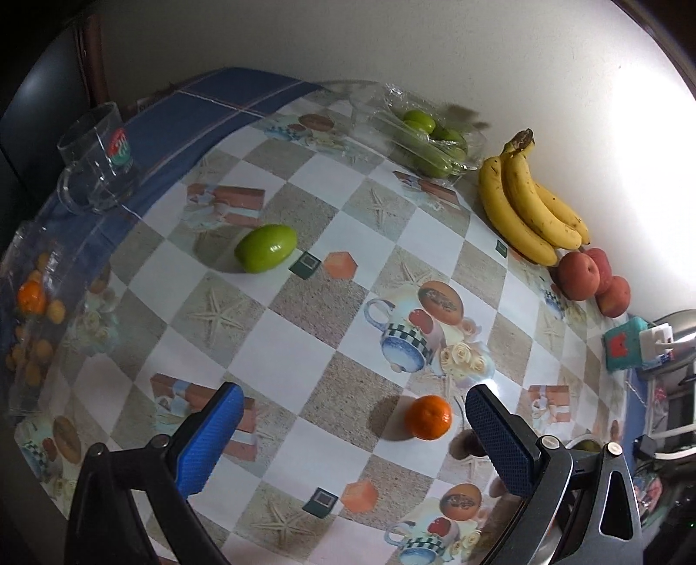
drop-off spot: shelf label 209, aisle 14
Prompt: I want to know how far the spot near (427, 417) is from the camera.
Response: approx. 18.4 centimeters

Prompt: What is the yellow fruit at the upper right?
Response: It is a bunch of bananas.

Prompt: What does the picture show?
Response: An open gripper over a table with a checked, patterned tablecloth, with various fruits, plastic bags and a glass mug around it.

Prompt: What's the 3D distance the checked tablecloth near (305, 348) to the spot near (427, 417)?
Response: approx. 11.1 centimeters

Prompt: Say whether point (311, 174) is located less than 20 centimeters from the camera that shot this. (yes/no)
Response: no

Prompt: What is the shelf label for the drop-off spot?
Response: Shelf label 209

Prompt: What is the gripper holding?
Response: Nothing; it's empty.

